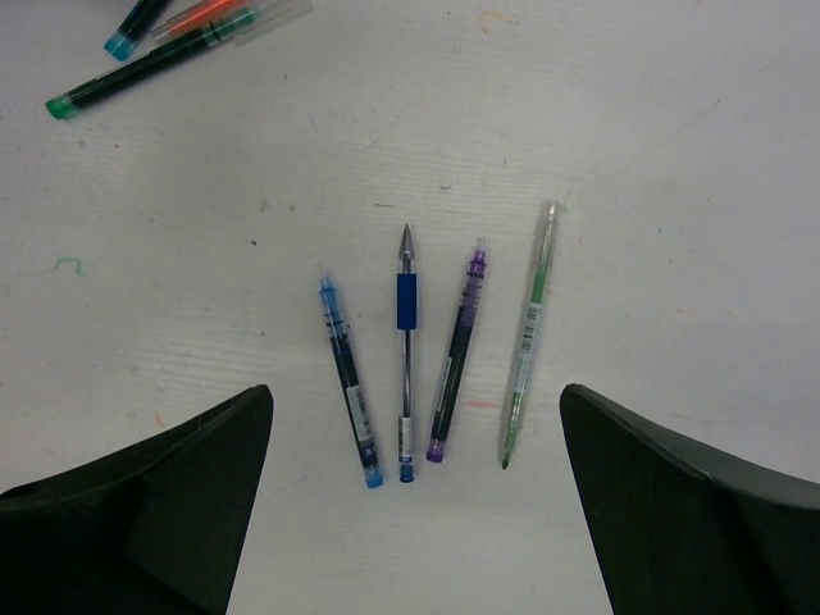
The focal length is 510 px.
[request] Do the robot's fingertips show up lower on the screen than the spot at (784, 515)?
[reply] No.
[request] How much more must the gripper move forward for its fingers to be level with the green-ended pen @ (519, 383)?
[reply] 6.1 centimetres.
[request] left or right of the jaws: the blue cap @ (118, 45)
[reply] Left.
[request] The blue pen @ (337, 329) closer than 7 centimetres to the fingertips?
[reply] No.
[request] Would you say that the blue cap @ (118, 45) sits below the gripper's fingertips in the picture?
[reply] No.
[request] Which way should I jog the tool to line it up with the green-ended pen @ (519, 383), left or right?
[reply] Right.
